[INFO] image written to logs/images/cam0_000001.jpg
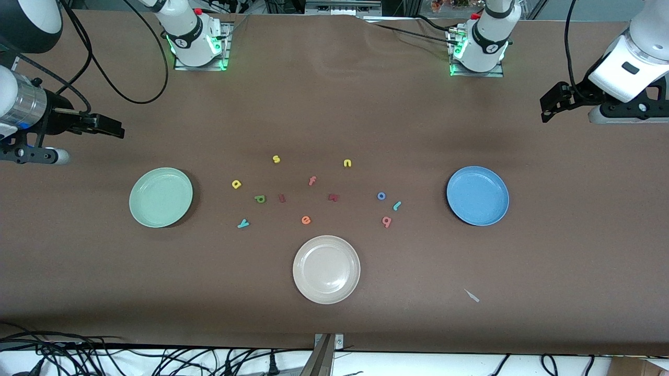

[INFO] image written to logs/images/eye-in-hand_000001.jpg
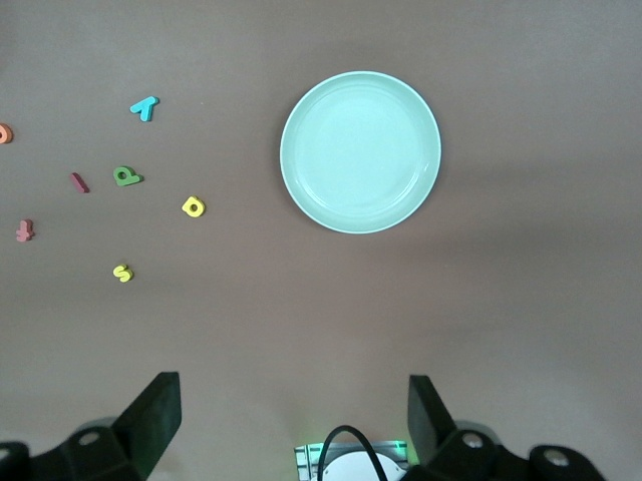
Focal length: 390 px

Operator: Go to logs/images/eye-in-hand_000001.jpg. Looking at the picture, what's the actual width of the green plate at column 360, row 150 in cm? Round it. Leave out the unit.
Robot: 20
